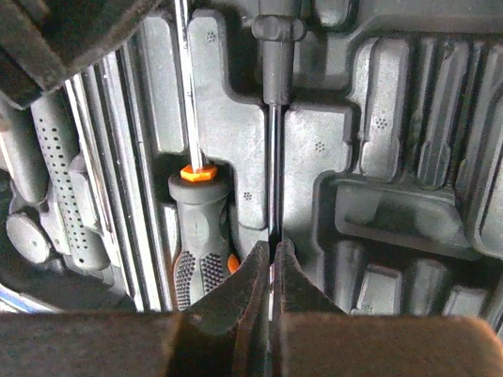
[request] Horizontal direction for moving the seated screwdriver at column 199, row 248 to the black collar at column 275, row 27? (left/right)
A) left B) right
[reply] B) right
[request] Toward the seated screwdriver at column 199, row 248: does the black collar at column 275, row 27 go closer to the camera or farther from the camera?
A) farther B) closer
[reply] A) farther
[request] Assuming the seated screwdriver at column 199, row 248 stays put, should the thin black shaft at column 273, row 168 be carried down or up in the picture to reach it?
A) up B) down
[reply] B) down
[request] How far should the thin black shaft at column 273, row 168 move left/right, up/down and forward/back, in the camera's frame, to reach where the black collar at column 275, row 27 is?
A) right 0.2 centimeters, up 4.0 centimeters, back 2.2 centimeters B) right 0.2 centimeters, down 4.0 centimeters, back 2.2 centimeters
[reply] A) right 0.2 centimeters, up 4.0 centimeters, back 2.2 centimeters
